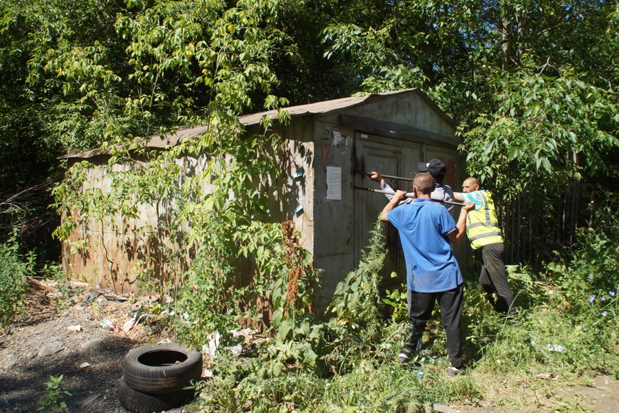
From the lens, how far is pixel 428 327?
545 centimetres

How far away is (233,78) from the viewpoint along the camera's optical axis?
190 inches

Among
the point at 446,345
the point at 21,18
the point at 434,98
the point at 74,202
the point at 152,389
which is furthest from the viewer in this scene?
the point at 21,18

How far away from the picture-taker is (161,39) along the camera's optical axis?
776 cm

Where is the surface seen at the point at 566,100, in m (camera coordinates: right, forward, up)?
(3.08, 5.41, 1.27)

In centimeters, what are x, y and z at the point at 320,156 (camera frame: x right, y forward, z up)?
(12, 484, 53)

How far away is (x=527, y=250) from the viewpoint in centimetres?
789

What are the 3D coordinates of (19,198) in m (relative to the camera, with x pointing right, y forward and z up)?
(-5.65, 8.80, 0.15)

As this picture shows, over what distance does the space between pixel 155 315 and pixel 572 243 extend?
7.37 metres

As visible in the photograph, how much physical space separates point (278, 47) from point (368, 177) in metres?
7.10

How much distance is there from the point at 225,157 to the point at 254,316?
1.93 m

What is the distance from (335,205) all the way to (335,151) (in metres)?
0.61

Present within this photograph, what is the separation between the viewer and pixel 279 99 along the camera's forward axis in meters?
5.38

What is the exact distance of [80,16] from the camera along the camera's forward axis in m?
9.52

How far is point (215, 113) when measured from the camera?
4758 millimetres

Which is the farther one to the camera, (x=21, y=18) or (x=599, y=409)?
(x=21, y=18)

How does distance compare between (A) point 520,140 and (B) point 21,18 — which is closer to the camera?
(A) point 520,140

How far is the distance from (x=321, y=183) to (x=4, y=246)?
186 inches

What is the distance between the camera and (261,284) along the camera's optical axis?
485 centimetres

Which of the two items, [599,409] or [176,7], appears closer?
[599,409]

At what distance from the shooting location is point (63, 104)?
8797 mm

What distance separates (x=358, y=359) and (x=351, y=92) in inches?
284

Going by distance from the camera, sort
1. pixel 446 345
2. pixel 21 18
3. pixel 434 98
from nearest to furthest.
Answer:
pixel 446 345 < pixel 434 98 < pixel 21 18
